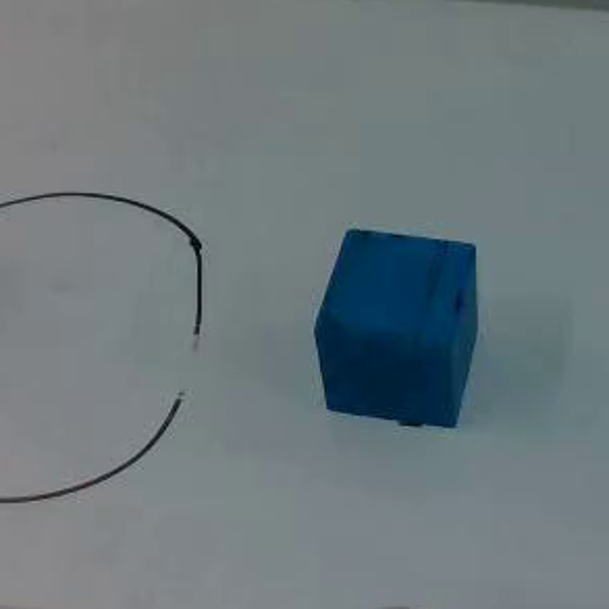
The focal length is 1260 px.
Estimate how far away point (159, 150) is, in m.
0.567
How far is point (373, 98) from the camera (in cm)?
59.0
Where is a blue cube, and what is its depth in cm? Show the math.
Pixel: (398, 321)
Opposite edges: (380, 417), (413, 237)
Apparent size = sqrt((413 - 380)^2 + (417 - 237)^2) = 183 px
Actual size: about 6.7 cm
Distance = focal length * actual size / apparent size = 1260 * 6.7 / 183 = 46.1 cm
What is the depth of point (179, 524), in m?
0.441
